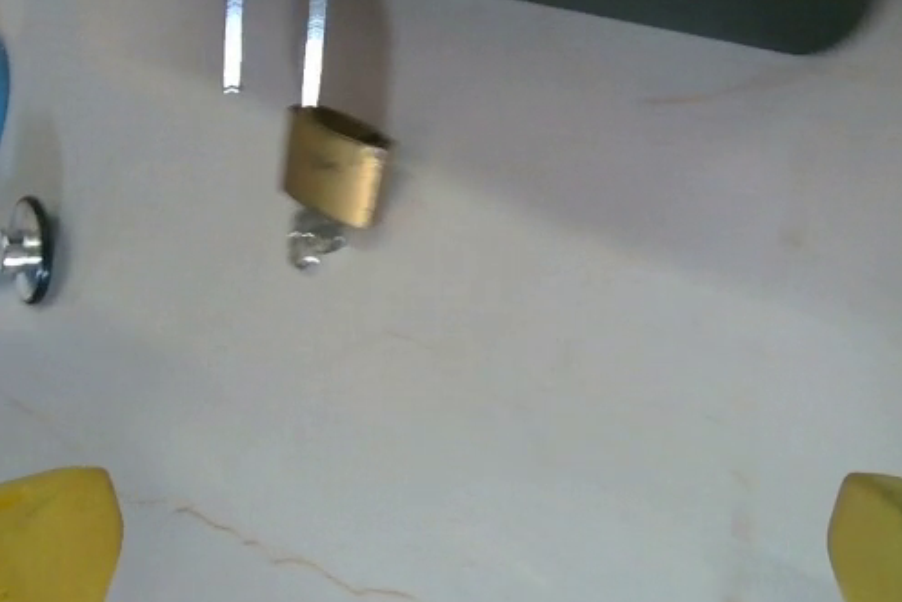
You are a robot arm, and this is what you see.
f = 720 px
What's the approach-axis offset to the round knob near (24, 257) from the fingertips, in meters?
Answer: 0.189 m
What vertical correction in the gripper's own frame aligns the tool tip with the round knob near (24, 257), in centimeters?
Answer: down 6.1 cm
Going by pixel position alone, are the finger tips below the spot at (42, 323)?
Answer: yes
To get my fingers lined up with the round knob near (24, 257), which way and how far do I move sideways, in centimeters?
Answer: left 18.5 cm
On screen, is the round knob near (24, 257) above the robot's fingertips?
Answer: yes
